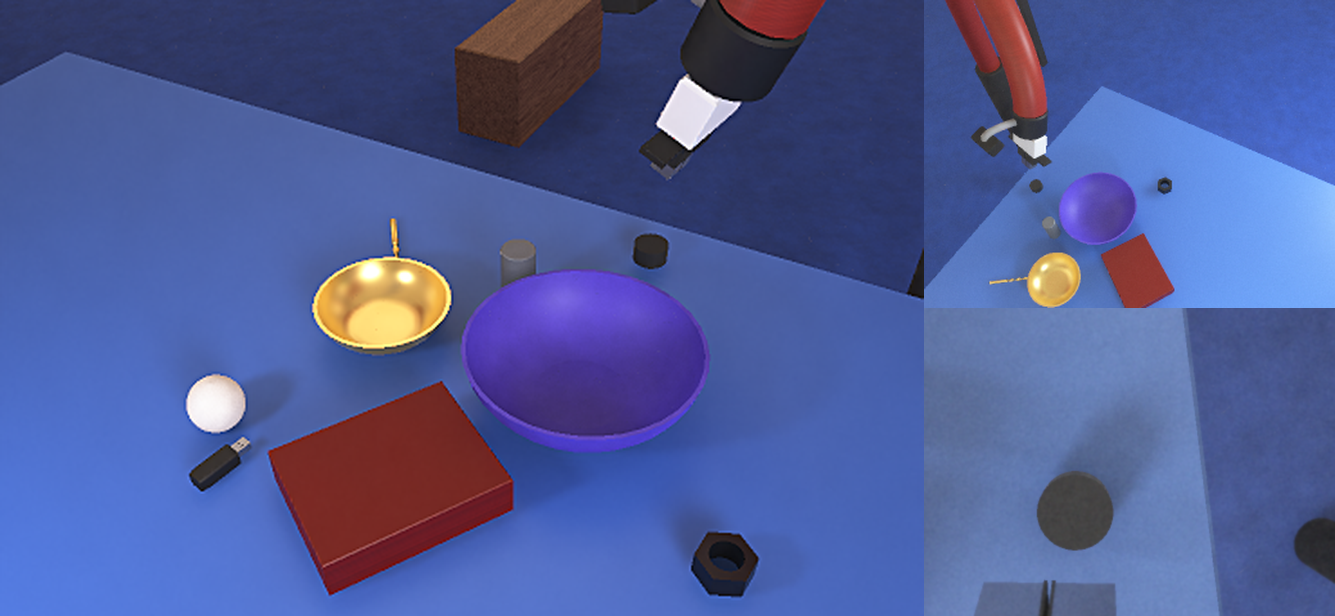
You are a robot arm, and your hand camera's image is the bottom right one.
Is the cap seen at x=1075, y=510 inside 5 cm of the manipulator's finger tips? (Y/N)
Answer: N.
